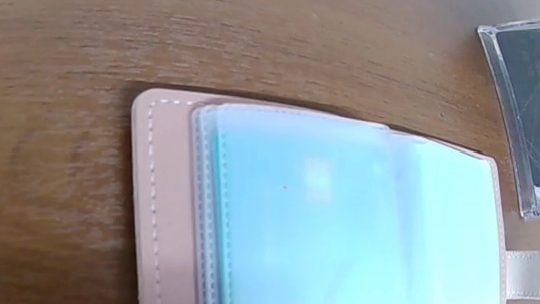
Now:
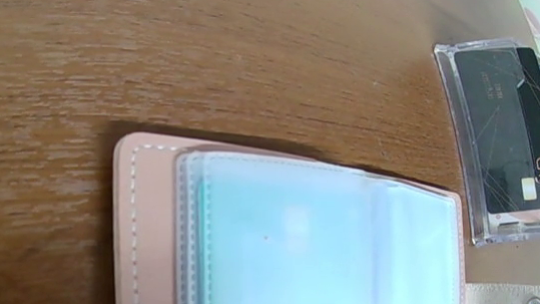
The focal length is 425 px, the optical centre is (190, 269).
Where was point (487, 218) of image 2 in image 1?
[533, 191]
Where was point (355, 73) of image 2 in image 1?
[403, 40]
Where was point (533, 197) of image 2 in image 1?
out of view
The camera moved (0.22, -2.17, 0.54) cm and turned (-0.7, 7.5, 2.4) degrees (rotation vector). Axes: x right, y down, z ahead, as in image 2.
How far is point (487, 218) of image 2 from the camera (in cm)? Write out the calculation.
Match in image 1: (533, 191)
Lens distortion: too large to triangulate
Depth by eye ≈ 15.9 cm
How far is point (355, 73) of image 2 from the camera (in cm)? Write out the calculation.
Match in image 1: (403, 40)
Lens distortion: too large to triangulate
Depth by eye ≈ 12.5 cm
